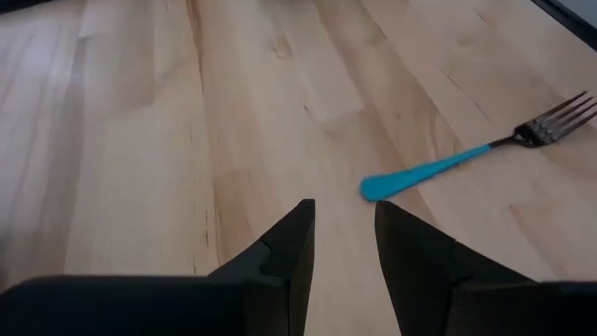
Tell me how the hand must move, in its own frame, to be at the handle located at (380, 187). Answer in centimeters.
It's 3.1cm right, 3.8cm down and 10.9cm forward in the gripper's frame.

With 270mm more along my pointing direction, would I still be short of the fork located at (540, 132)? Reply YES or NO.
NO

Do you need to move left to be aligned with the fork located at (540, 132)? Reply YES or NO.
NO

